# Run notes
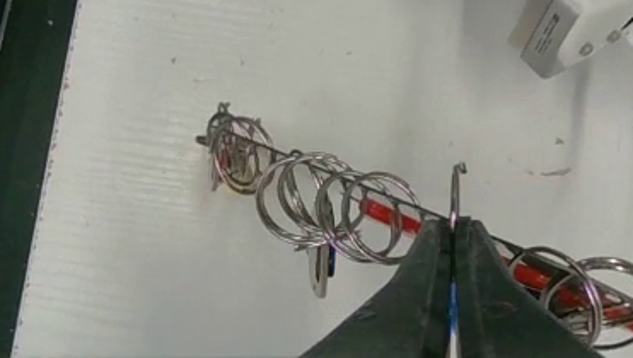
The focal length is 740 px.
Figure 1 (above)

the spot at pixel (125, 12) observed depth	33.5 cm.
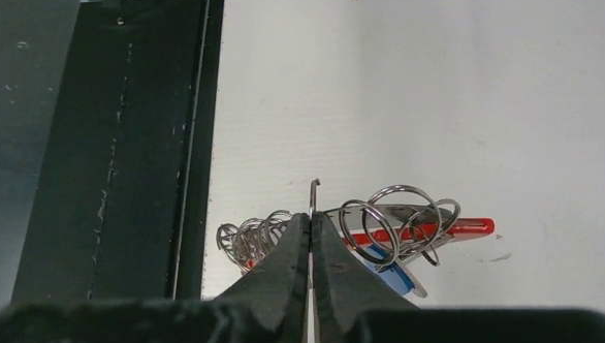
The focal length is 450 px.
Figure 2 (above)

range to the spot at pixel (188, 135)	40.0 cm.
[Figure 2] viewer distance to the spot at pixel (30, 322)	3.3 cm.
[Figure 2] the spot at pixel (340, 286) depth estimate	8.5 cm.
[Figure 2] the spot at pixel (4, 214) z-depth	39.5 cm.
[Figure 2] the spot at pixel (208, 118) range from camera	40.3 cm.
